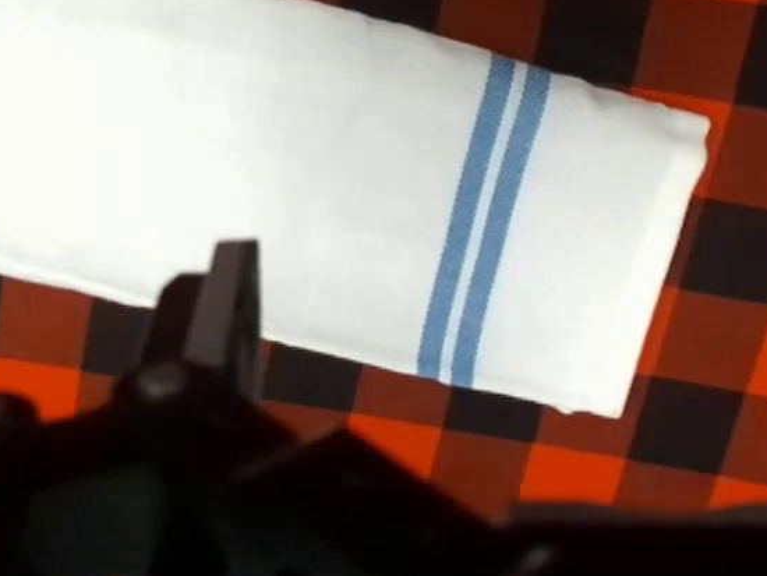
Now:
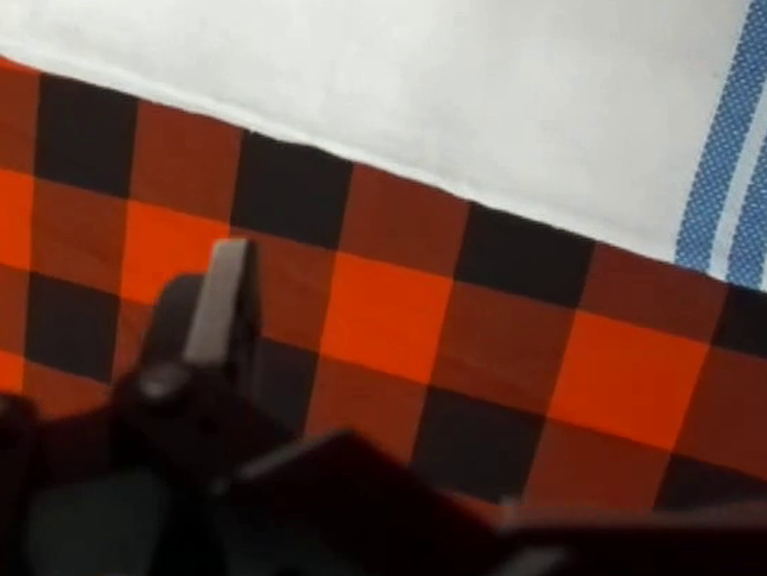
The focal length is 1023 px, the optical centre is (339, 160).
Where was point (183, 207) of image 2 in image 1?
[40, 359]
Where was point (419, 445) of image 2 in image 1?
hidden
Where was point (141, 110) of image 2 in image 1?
[5, 287]
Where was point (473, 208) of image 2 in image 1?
[275, 347]
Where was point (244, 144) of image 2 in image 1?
[94, 309]
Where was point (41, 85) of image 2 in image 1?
out of view
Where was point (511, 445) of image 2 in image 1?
hidden
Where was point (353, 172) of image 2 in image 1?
hidden
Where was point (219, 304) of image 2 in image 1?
on the gripper
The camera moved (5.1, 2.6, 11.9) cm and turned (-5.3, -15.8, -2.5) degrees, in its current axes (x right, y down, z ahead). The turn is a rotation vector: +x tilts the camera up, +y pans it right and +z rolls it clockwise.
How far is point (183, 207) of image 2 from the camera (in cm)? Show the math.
In image 1: (40, 359)
Lens distortion: small
Corrected for the turn = (40, 359) rotated by (5.3, 15.8, 2.5) degrees = (326, 249)
Parallax in x = 326 - 183 = 143 px
Pixels from centre = 326 - 339 = -13 px
Depth = (focal length * move right - pixels from centre * move ahead) / parallax = (1023 * 5.1 - (-13) * 11.9) / 143 = (5217.3 - (-154.7)) / 143 = 5372 / 143 = 37.6 cm
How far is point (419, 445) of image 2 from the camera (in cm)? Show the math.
In image 1: hidden, so can't triangulate
Depth ~ 36.5 cm
